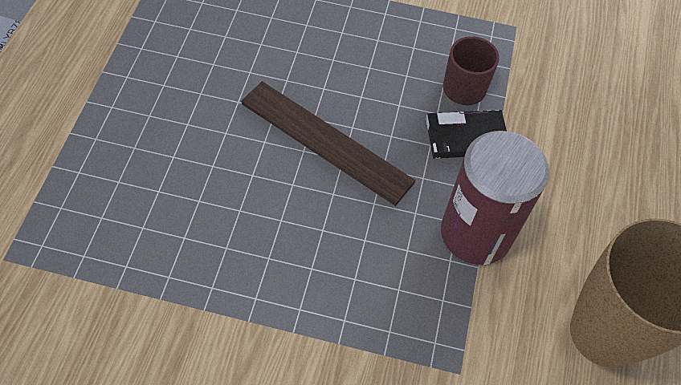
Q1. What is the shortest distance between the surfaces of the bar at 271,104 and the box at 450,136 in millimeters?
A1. 34 mm.

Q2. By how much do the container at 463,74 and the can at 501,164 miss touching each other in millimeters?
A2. 112 mm.

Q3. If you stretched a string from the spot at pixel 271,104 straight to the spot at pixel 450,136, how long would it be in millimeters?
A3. 179 mm.

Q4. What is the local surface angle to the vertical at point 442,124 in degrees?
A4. 90 deg.

